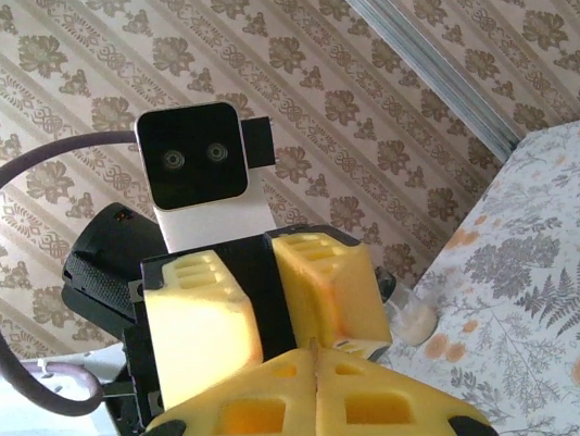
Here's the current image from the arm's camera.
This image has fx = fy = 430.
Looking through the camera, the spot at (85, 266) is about 9 inches away.
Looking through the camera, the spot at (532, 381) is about 16 inches away.
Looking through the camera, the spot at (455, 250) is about 27 inches away.
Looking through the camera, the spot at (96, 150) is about 28 inches away.
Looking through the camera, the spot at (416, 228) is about 32 inches away.
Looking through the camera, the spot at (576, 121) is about 27 inches away.
